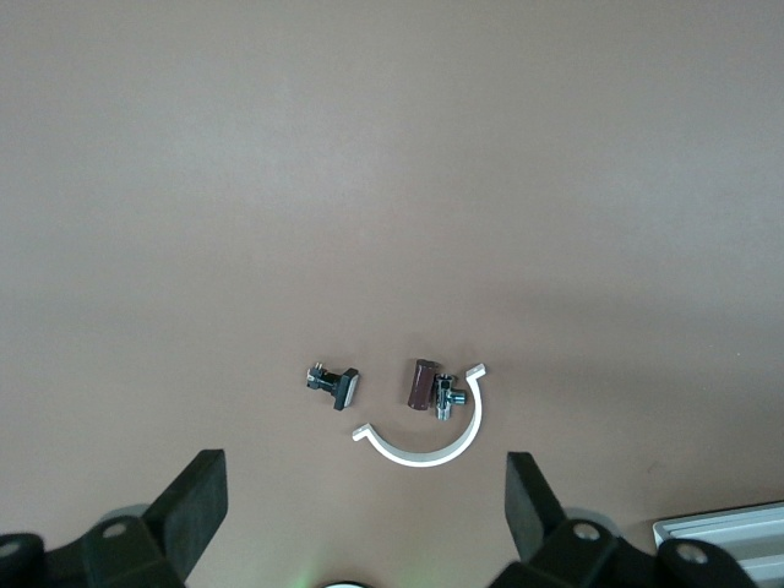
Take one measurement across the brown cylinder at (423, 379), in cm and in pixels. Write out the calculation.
True size ≈ 6.5 cm
Edge pixels: (417, 410), (428, 361)
Size in pixels = √((428 - 417)² + (410 - 361)²) = 50 px
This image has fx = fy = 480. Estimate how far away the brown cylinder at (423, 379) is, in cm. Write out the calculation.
Depth = focal length · true size / size in pixels = 480 · 6.5 / 50 = 62.4 cm
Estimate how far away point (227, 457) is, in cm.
67.0
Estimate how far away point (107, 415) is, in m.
0.671
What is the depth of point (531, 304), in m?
0.606
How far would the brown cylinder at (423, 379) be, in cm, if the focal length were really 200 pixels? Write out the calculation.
Depth = focal length · true size / size in pixels = 200 · 6.5 / 50 = 26.0 cm
